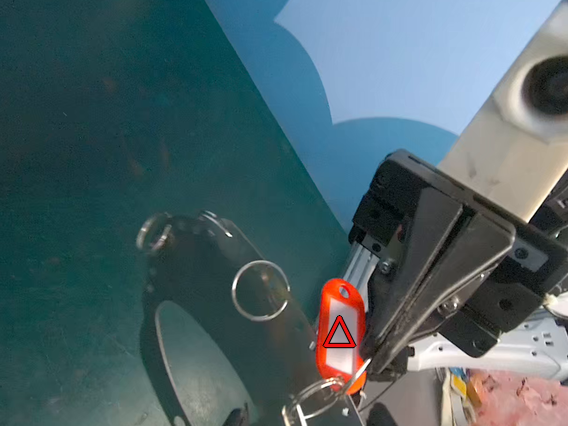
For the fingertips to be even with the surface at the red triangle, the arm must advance 0.044 m.
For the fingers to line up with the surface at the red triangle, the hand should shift 0.015 m to the right.
